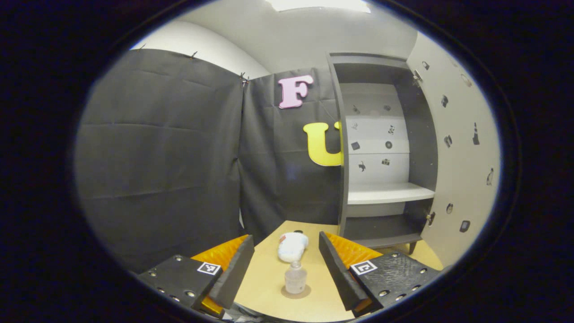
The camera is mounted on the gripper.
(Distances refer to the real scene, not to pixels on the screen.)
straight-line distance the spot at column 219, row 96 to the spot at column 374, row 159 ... 120 centimetres
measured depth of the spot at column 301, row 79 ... 98 centimetres
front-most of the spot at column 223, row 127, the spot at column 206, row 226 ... the spot at column 206, row 226
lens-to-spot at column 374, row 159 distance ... 64 centimetres
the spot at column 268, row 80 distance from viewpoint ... 107 centimetres
